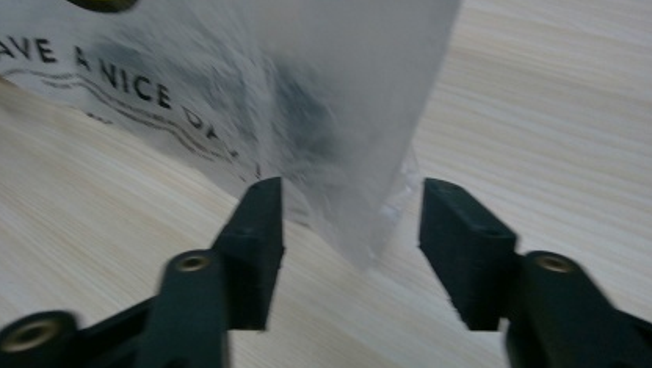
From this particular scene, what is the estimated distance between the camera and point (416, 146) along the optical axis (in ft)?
0.750

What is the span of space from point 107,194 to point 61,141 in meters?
0.075

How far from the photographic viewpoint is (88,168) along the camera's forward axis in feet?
0.806

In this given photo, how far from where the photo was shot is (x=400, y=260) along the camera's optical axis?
19.0 centimetres

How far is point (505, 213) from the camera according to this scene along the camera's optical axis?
0.198 m

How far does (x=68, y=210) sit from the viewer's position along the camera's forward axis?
228 millimetres

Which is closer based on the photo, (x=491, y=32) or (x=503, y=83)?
(x=503, y=83)

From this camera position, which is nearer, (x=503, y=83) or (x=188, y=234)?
(x=188, y=234)

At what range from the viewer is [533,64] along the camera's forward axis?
10.06 inches

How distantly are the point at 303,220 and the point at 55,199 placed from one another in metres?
0.178

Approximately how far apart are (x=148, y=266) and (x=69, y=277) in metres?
0.049

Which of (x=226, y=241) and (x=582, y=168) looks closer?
(x=226, y=241)

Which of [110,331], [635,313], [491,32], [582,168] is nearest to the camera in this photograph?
[110,331]

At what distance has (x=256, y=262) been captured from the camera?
0.073 metres

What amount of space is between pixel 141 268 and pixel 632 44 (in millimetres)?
378

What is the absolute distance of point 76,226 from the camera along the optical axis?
0.222m

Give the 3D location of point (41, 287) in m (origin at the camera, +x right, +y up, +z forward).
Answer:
(-0.170, -0.062, 0.202)

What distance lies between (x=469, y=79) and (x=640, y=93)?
11.1 cm

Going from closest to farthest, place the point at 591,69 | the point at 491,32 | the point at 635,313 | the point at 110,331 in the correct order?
1. the point at 110,331
2. the point at 635,313
3. the point at 591,69
4. the point at 491,32

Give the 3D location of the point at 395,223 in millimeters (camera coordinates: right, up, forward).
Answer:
(41, -23, 202)

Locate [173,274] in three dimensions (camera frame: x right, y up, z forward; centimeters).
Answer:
(-2.9, -1.7, 6.5)

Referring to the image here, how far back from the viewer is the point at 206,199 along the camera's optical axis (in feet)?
0.730

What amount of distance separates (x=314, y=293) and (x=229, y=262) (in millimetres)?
121
